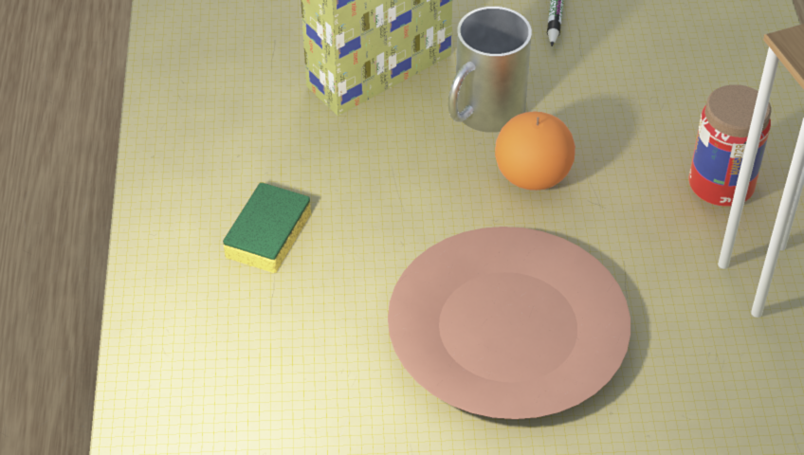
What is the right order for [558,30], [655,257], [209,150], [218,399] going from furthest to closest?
[558,30], [209,150], [655,257], [218,399]

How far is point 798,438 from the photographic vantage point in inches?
56.85

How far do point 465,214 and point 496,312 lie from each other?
136 mm

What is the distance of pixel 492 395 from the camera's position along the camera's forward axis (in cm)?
146.3

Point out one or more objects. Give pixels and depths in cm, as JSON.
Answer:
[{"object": "mug", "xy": [490, 77], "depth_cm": 164.7}, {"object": "sponge", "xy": [266, 227], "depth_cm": 158.1}]

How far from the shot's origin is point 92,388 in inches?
94.39

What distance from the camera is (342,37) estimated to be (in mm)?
1647

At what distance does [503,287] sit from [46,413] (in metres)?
1.058

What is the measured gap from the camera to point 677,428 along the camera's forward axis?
4.761 feet

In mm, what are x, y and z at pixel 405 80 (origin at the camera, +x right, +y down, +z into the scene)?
(4, -168, 1764)

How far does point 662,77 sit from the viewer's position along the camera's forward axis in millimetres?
1766

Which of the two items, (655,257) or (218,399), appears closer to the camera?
(218,399)

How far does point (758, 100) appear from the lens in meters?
1.404

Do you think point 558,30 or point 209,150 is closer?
point 209,150

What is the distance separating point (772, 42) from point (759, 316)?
0.316 metres

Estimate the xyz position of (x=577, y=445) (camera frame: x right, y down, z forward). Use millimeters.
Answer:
(164, 202, 1440)

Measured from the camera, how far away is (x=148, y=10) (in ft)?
6.051

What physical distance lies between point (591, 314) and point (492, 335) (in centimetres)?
10.1
